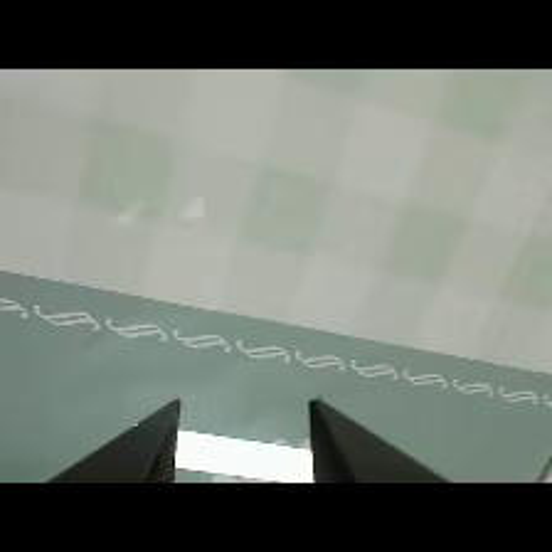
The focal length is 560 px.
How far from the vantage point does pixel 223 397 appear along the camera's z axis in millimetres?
335

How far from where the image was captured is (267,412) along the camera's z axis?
345mm

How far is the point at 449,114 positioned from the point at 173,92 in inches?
5.59

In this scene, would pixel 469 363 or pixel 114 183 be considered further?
pixel 469 363

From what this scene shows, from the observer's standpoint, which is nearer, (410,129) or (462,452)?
(410,129)

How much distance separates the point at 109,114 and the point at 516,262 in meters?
0.24

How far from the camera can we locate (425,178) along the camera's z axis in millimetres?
304

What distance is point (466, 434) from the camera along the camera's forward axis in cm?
38.4

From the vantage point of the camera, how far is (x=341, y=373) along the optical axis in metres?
0.34

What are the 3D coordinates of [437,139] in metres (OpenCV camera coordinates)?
(0.103, -0.088, 0.296)

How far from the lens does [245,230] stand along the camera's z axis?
29.6 cm

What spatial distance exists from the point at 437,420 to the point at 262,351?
136 millimetres

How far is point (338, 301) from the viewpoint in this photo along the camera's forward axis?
1.064 feet

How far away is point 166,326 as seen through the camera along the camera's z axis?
309 millimetres

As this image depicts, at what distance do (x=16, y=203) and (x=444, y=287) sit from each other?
240 millimetres

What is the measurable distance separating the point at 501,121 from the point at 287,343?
6.50 inches

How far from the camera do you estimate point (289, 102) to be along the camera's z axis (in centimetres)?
27.4

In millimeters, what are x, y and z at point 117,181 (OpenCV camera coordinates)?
(-59, -61, 273)

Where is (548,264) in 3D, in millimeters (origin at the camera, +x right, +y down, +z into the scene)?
(186, -26, 342)

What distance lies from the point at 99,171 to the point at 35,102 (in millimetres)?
40
